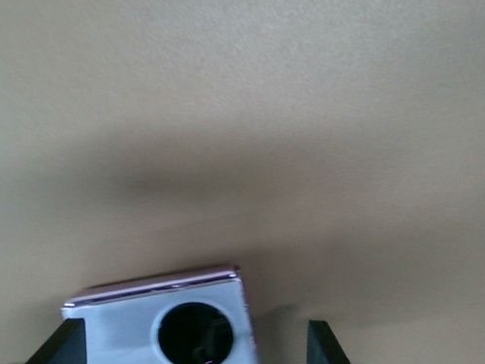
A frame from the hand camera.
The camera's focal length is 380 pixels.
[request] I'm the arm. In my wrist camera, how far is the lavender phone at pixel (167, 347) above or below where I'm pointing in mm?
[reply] It's 2 millimeters down.
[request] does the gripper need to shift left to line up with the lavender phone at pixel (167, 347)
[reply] Yes
